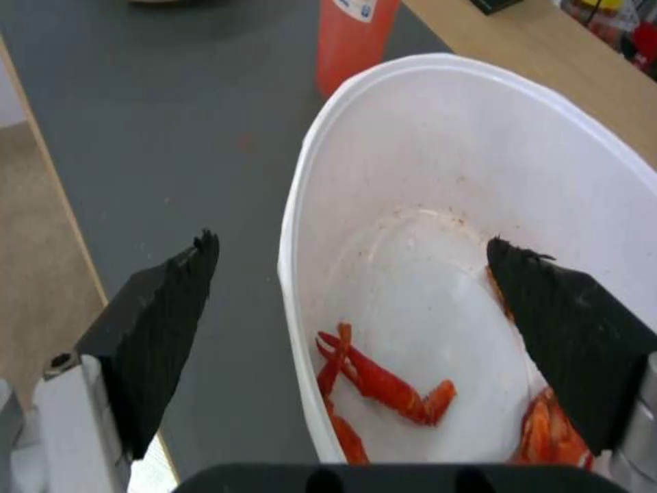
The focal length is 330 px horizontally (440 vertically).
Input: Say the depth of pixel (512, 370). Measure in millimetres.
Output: 231 mm
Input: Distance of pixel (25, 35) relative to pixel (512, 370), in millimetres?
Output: 446 mm
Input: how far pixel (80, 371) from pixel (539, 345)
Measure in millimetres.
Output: 117 mm
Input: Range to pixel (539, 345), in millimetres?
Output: 99 mm
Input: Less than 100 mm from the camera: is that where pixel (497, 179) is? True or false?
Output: false
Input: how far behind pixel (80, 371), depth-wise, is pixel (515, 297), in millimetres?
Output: 46 mm
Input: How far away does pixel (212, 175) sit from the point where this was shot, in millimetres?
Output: 256 mm
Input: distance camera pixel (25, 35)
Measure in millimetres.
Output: 289 mm
